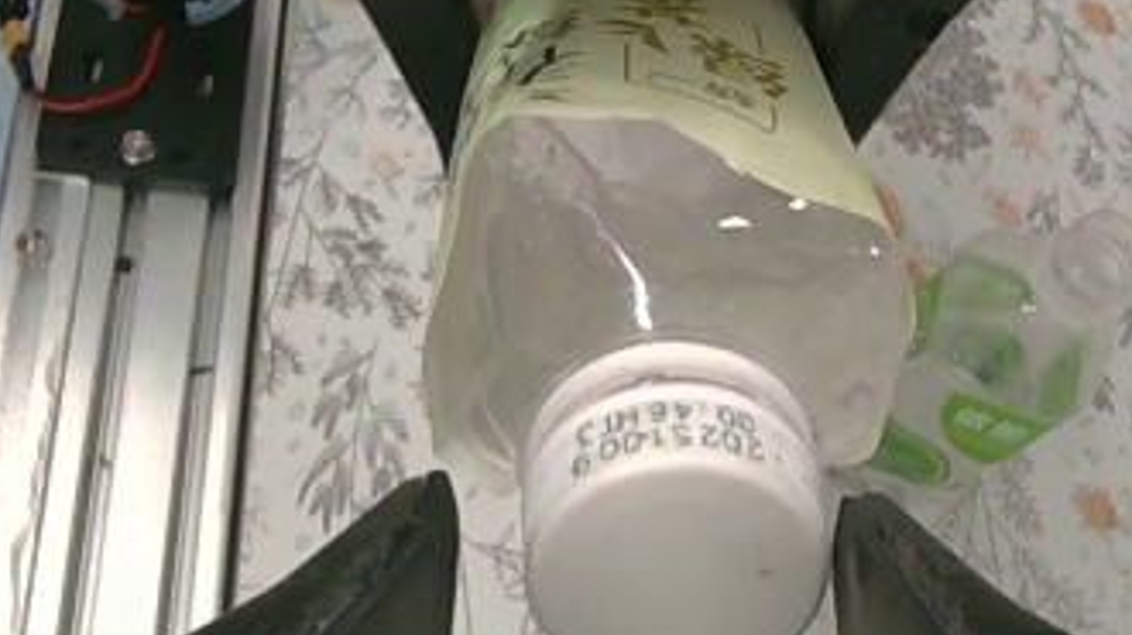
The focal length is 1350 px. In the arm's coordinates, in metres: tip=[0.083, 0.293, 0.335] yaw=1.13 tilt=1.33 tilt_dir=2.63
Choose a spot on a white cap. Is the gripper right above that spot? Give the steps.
White cap: pixel (677, 523)
Spot straight below the gripper: (642, 518)
Error right in the picture ≈ -0.002 m
Error up in the picture ≈ -0.008 m
Picture right, in the arm's axes = (cos(yaw), sin(yaw)) = (cos(1.13), sin(1.13)) = (0.427, 0.904)
Picture up, in the arm's axes = (-sin(yaw), cos(yaw)) = (-0.904, 0.427)
Move = error right × picture right + error up × picture up = -0.002 × (0.427, 0.904) + (-0.008) × (-0.904, 0.427) = (0.006, -0.005) m
Target = tip + move = (0.083, 0.293) + (0.006, -0.005) = (0.089, 0.288) m
Distance to move = √(0.006² + (-0.005)²) = 0.008 m
Lined up (within 0.02 m)? 0.008 < 0.02, so yes
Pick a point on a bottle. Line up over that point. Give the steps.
Bottle: pixel (670, 314)
Spot straight below the gripper: (642, 518)
Error right in the picture ≈ 0.001 m
Error up in the picture ≈ 0.021 m
Picture right, in the arm's axes = (cos(yaw), sin(yaw)) = (cos(1.13), sin(1.13)) = (0.427, 0.904)
Picture up, in the arm's axes = (-sin(yaw), cos(yaw)) = (-0.904, 0.427)
Move = error right × picture right + error up × picture up = 0.001 × (0.427, 0.904) + 0.021 × (-0.904, 0.427) = (-0.019, 0.010) m
Target = tip + move = (0.083, 0.293) + (-0.019, 0.010) = (0.064, 0.303) m
Distance to move = √((-0.019)² + 0.010²) = 0.021 m
Lined up before the move (within 0.02 m)? 0.021 ≥ 0.02, so no
